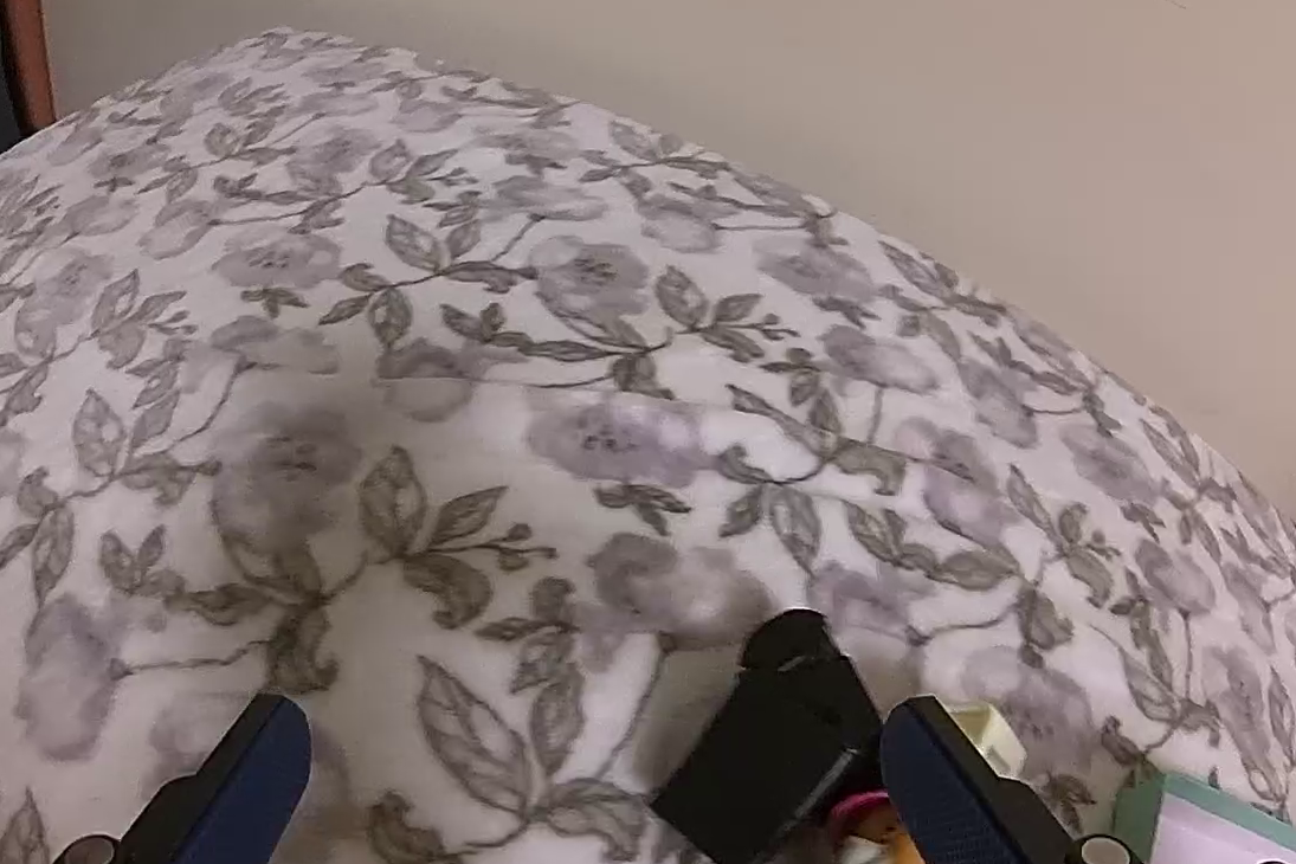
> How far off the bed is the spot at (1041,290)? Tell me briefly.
The spot at (1041,290) is 1.7 cm above the bed.
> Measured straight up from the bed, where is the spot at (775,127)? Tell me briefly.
Measured up from the bed, the spot at (775,127) is at 3.1 cm.
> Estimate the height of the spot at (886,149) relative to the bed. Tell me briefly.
Measured up from the bed, the spot at (886,149) is at 5.0 cm.
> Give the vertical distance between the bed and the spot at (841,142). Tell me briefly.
The spot at (841,142) is 4.1 cm above the bed.
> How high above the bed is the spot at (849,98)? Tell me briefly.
Relative to the bed, the height of the spot at (849,98) is 7.3 cm.
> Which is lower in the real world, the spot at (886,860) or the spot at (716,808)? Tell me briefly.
Of the spot at (886,860) and the spot at (716,808), the spot at (716,808) is lower.
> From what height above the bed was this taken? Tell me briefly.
The lens's height over the bed is 22.3 cm.
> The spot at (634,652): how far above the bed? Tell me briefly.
Relative to the bed, the height of the spot at (634,652) is 0.0 cm.
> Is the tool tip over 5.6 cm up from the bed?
Yes.
